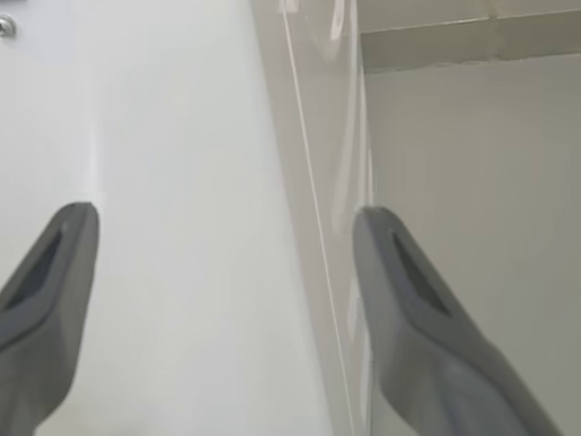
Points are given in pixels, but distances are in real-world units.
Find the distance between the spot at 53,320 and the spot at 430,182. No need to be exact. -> approx. 739 millimetres
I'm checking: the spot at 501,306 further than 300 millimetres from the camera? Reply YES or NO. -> YES
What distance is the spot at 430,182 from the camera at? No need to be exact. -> approx. 790 millimetres
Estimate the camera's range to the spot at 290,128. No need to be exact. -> approx. 248 millimetres
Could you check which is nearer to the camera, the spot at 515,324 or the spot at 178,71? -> the spot at 178,71
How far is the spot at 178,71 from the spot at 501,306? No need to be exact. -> approx. 510 millimetres
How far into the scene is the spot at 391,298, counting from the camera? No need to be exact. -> approx. 87 millimetres
